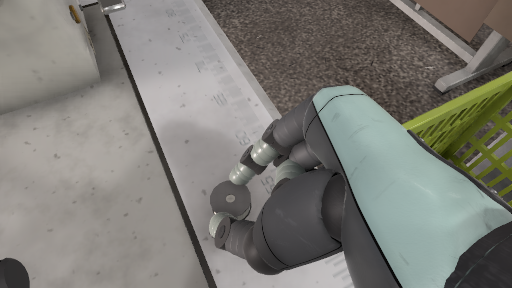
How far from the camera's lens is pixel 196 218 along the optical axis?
0.764 ft

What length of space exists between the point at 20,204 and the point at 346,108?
25.6 centimetres

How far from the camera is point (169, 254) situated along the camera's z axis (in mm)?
219

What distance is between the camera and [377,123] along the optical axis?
106 millimetres

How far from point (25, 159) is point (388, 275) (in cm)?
29.5

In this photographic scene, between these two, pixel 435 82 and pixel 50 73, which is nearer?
pixel 50 73

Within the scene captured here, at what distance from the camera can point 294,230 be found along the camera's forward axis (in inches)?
4.03

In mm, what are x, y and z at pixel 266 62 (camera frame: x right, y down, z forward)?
(48, -371, 1407)

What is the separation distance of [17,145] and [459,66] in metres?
1.621

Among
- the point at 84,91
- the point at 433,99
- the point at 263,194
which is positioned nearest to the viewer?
the point at 263,194

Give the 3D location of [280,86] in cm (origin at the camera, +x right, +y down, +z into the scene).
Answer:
(10.5, -24.7, 132.7)

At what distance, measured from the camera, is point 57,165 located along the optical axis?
258 mm

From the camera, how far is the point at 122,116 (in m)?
0.285

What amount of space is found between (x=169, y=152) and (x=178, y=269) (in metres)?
0.096

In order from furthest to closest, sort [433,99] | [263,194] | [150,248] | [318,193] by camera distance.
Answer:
1. [433,99]
2. [263,194]
3. [150,248]
4. [318,193]

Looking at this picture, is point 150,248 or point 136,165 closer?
point 150,248

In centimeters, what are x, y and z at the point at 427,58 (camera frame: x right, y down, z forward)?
(78.5, -39.1, 141.6)

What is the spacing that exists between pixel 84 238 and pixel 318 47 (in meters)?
1.405

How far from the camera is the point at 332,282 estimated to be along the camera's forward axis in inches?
8.21

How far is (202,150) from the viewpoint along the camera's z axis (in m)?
0.265

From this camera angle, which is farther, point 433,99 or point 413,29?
point 413,29

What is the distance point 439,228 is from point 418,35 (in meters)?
1.708

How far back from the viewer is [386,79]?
1347 millimetres
